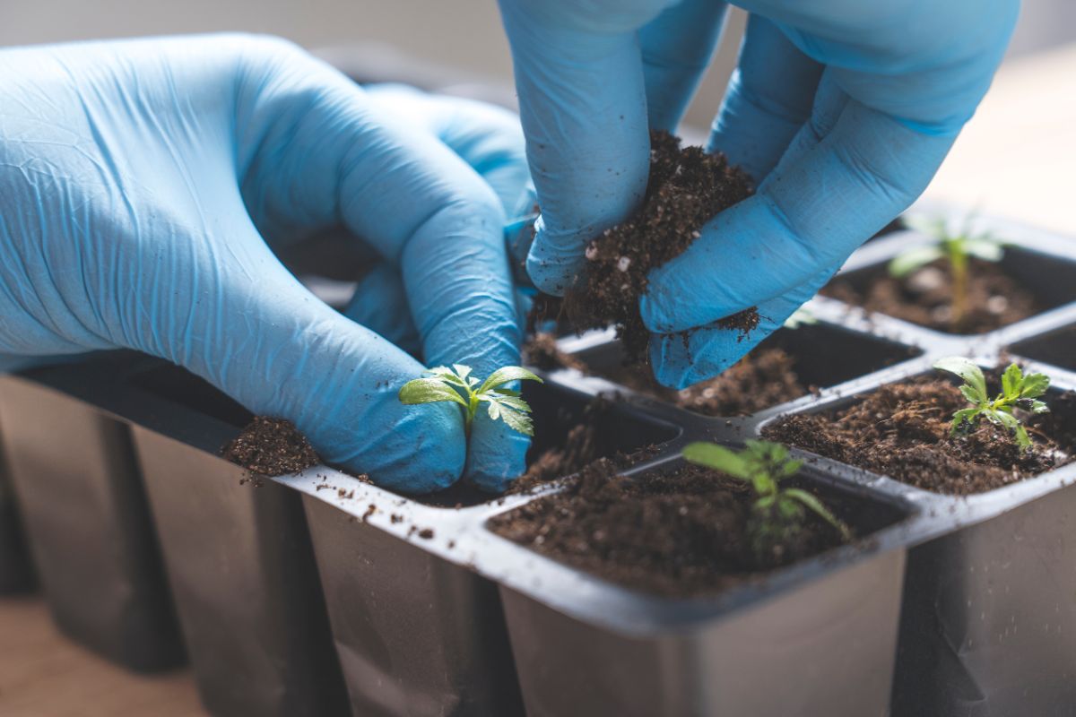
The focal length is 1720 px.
longest side of the green leaf located at (717, 459):
0.4 inches
the green leaf located at (717, 459) camera distance:
10.3 inches
depth at the young plant sprout located at (767, 490):
10.4 inches
